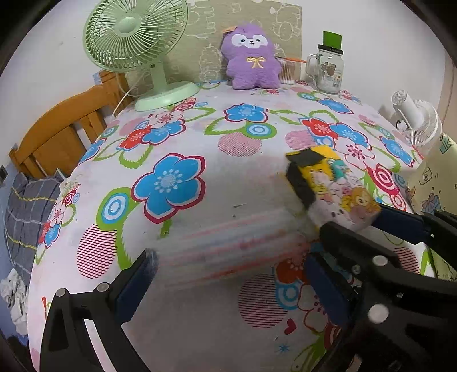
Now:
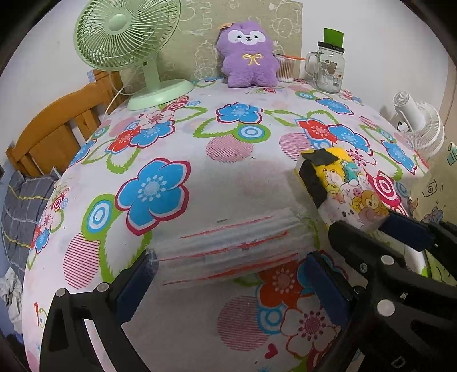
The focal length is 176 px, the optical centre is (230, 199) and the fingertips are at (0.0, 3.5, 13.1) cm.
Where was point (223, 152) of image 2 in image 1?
[235, 147]
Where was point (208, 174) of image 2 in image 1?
[222, 167]
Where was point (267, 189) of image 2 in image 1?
[276, 181]
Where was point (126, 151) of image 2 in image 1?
[139, 148]
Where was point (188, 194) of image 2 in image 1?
[204, 184]
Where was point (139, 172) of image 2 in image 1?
[154, 167]
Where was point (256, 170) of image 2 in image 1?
[265, 164]
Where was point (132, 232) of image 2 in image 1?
[150, 220]
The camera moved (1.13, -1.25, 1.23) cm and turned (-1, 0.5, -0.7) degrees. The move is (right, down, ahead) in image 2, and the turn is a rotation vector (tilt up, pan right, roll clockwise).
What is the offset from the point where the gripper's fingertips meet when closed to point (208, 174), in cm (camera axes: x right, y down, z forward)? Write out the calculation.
Match in image 1: (222, 167)
Lens distortion: small
Corrected for the turn = (222, 167) rotated by (1, -0.5, 0.7) degrees = (221, 164)
Shift in x = 221 − 208 = 13 px
Pixels from centre = 221 − 230 = -9 px
Depth = (focal length × move right − pixels from centre × move ahead) / shift = (176 × 1.13 − (-9) × 1.23) / 13 = (198.88 − (-11.07)) / 13 = 209.95 / 13 = 16.1 cm
Right of the camera = (x − centre x) × depth / focal length = (208 − 230) × 16.1 / 176 = -2.0 cm
Down from the camera = (y − centre y) × depth / focal length = (174 − 199) × 16.1 / 176 = -2.3 cm
Offset = (right, down, depth) − fingertips = (-2.0, -2.3, 16.1) − (0.0, 3.5, 13.1) = (-2.0, -5.8, 3.0) cm
Between the fingers? no
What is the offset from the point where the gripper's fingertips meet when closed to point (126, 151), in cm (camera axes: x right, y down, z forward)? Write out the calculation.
Match in image 1: (139, 148)
Lens distortion: too large to triangulate
Depth by eye ≈ 21.0 cm
Right of the camera ≈ -14.6 cm
Down from the camera ≈ -6.8 cm
Offset = (right, down, depth) − fingertips = (-14.6, -6.8, 21.0) − (0.0, 3.5, 13.1) = (-14.6, -10.3, 7.9) cm
Between the fingers? no
